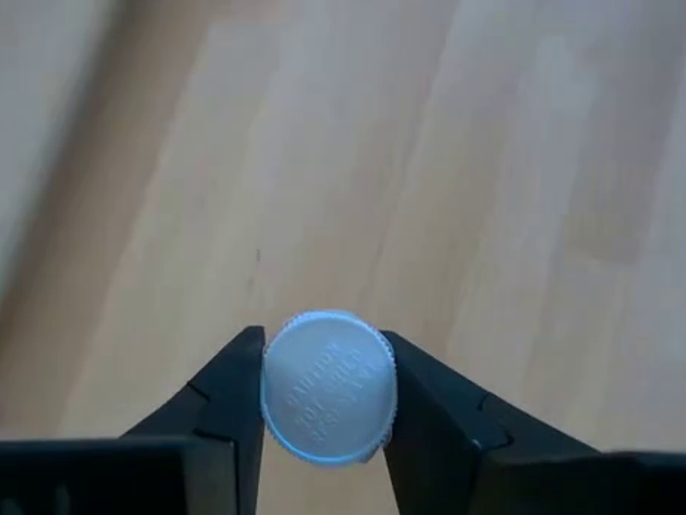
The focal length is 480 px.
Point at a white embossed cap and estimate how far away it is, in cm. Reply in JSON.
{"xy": [327, 386], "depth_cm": 8.7}
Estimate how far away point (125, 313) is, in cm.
26.5
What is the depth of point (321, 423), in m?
0.086
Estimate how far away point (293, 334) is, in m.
0.088
